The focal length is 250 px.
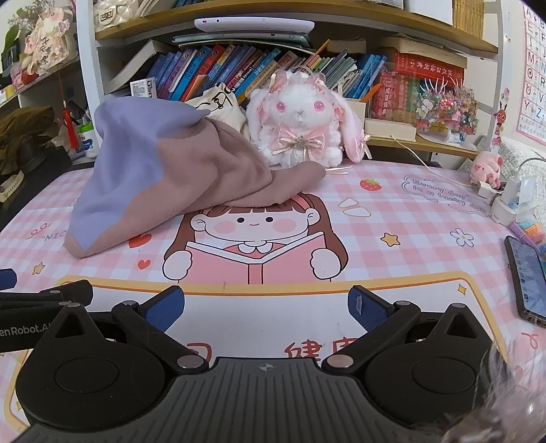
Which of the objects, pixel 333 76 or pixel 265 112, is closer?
pixel 265 112

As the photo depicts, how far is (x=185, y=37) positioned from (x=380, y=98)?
443 mm

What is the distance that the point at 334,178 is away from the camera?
0.416m

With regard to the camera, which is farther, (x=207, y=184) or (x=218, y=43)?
(x=218, y=43)

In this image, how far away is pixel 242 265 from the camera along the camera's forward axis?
10.55 inches

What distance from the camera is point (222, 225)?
32.4 cm

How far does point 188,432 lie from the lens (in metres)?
0.032

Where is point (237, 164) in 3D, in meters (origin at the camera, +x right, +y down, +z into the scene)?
(-0.036, -0.086, 0.342)

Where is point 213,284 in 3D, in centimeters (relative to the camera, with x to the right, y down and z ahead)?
(-5.1, 5.8, 24.8)

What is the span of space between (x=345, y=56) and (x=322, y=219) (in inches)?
16.32

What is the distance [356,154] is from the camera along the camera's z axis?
42.4cm

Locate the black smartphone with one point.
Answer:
(527, 279)

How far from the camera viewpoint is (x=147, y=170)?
0.326m

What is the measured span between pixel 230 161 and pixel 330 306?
0.738ft

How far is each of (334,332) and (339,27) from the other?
2.021ft

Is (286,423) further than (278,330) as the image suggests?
No

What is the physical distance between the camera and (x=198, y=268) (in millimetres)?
265

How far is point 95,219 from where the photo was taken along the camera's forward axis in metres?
0.293
